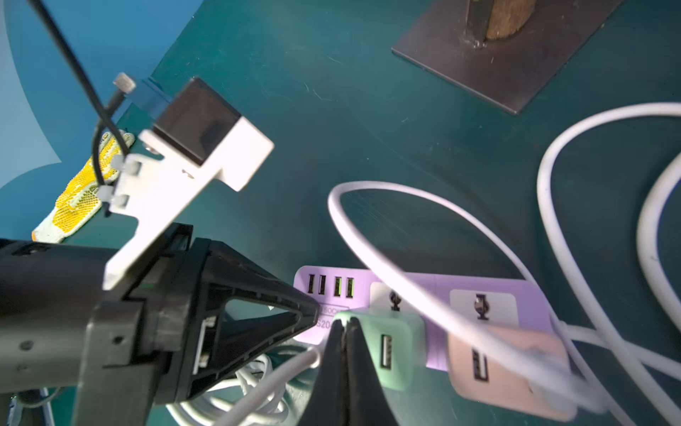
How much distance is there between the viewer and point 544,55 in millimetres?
201

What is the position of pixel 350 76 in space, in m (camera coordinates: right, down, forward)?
(0.011, -0.134, 0.279)

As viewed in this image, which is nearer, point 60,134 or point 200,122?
point 200,122

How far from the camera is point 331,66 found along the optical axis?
295 millimetres

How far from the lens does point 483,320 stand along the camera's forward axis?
5.29 inches

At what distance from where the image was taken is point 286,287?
153 mm

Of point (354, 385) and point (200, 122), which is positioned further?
point (200, 122)

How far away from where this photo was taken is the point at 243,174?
0.118 metres

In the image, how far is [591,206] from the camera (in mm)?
160

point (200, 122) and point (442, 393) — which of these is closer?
point (200, 122)

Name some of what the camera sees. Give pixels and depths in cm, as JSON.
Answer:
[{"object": "mint-green cube charger", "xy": [390, 343], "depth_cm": 10.4}]

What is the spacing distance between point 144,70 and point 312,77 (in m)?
0.406

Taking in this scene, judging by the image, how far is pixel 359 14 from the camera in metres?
0.308

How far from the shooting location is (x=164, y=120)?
0.108m

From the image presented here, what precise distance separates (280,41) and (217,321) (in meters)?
0.358

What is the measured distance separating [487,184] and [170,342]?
0.719ft

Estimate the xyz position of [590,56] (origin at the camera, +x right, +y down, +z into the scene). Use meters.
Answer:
(0.199, -0.106, 0.190)

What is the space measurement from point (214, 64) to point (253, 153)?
15.21 inches
